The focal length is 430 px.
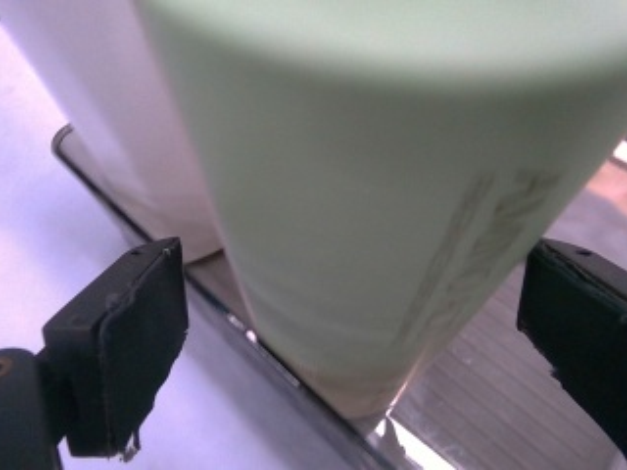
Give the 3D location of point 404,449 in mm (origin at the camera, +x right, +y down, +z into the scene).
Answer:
(40, 93, 185)

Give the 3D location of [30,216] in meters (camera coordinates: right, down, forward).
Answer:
(-0.170, -0.011, 0.254)

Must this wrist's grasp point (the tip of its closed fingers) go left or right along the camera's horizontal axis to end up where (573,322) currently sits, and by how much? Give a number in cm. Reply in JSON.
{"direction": "right", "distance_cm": 3.9}

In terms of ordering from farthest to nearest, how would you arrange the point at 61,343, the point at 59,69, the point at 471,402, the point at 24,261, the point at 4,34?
the point at 4,34 > the point at 24,261 > the point at 471,402 > the point at 59,69 > the point at 61,343

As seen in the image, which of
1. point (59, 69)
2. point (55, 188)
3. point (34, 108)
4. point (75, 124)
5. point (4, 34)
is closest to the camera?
point (59, 69)

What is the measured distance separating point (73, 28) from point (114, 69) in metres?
0.01

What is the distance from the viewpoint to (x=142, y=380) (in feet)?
0.25

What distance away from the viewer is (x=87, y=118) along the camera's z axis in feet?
0.48

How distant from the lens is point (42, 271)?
0.770 ft

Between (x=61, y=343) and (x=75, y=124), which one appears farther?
(x=75, y=124)

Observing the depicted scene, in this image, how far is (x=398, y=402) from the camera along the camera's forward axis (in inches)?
7.65

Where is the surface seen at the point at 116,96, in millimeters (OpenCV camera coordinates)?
(-64, -45, 139)

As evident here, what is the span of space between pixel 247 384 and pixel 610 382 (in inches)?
6.27

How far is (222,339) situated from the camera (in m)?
0.21

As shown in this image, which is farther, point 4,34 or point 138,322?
point 4,34

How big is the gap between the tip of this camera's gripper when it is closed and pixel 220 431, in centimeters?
12.4

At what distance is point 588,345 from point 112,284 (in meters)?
0.09

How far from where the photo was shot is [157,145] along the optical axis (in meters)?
0.16

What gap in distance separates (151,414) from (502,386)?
162 mm

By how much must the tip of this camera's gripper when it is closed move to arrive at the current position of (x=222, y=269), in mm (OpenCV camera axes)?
(-58, 12, 117)

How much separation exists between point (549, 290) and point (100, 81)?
0.14 metres

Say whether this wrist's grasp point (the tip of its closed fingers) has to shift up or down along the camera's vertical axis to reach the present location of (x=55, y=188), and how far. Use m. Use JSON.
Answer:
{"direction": "up", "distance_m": 0.035}

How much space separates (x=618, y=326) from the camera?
69mm

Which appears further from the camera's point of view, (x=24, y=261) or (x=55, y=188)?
(x=55, y=188)

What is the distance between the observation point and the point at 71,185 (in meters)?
0.27

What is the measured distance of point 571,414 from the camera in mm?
190
